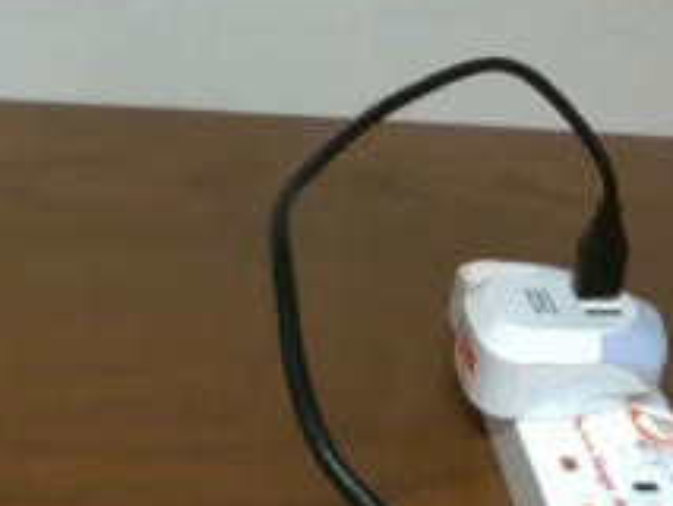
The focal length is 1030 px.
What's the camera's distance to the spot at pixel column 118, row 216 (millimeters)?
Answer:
495 millimeters
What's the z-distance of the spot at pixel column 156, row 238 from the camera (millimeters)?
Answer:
480 millimeters
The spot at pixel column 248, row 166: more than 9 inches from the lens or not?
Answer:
yep
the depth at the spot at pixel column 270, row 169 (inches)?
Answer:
21.9 inches
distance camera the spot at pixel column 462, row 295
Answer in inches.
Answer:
14.6 inches
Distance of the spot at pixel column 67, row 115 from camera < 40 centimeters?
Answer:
nope
